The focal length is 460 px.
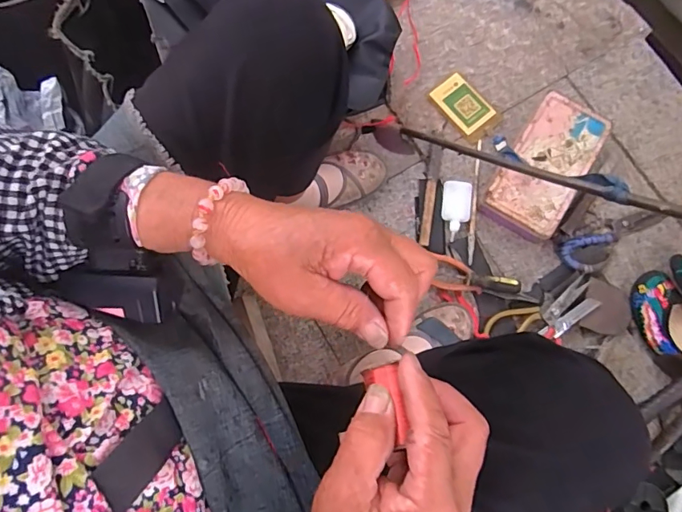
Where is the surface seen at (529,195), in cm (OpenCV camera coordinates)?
(28.0, -9.0, 68.8)

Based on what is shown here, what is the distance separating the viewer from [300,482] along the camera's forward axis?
0.954ft

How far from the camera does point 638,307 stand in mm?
675

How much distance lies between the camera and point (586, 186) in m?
0.496

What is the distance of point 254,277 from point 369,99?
0.484 metres

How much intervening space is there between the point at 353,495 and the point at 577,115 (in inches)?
26.95

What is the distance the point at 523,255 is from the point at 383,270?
0.549 meters

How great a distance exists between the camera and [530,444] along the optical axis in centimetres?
27.6

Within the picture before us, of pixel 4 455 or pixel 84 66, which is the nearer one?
pixel 4 455

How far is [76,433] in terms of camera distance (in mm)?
227

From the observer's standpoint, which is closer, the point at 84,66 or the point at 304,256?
the point at 304,256

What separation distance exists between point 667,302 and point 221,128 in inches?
26.20

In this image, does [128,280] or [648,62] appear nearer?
[128,280]

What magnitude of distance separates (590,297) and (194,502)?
24.40 inches

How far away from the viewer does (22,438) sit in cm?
19.9

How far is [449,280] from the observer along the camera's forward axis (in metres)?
0.697

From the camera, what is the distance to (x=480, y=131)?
74.8 centimetres

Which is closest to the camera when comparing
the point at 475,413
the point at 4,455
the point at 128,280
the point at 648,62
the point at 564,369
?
the point at 4,455

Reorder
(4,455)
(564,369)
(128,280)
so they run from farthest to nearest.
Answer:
(564,369) > (128,280) > (4,455)

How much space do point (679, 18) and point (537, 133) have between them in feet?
1.371

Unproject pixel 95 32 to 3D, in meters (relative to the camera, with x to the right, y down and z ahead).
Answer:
(-0.287, -0.261, 0.540)

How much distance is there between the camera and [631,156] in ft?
2.407

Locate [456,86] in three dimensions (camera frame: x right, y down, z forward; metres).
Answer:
(0.190, -0.278, 0.759)
